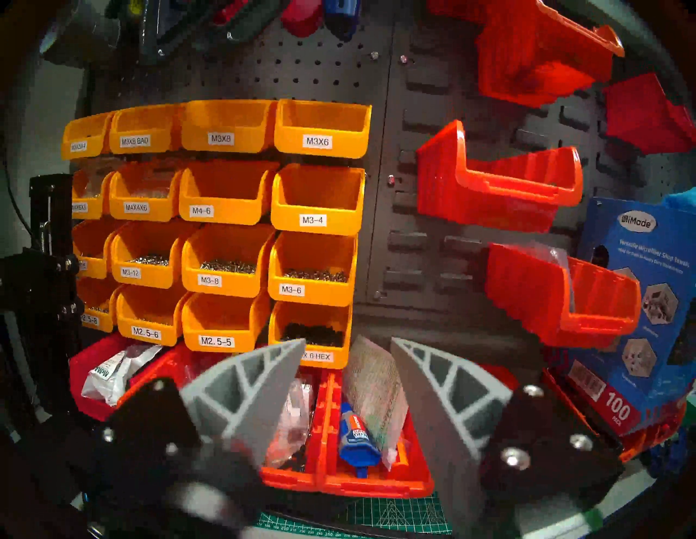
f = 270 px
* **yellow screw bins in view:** Y
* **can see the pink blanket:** N
